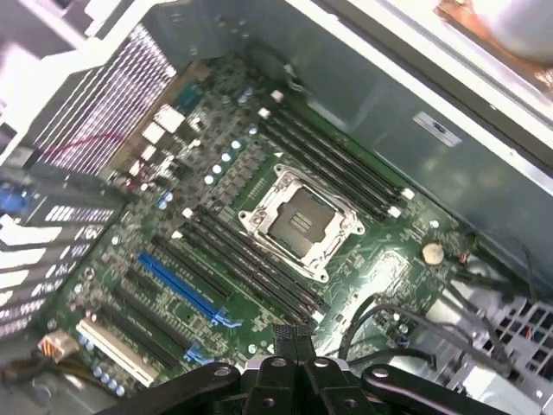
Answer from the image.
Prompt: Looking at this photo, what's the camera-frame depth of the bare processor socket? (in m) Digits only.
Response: 0.318

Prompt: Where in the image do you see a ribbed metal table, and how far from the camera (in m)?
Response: can't see any ribbed metal table

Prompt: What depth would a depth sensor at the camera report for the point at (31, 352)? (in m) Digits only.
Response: 0.300

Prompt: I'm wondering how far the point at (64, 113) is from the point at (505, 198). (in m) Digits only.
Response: 0.281

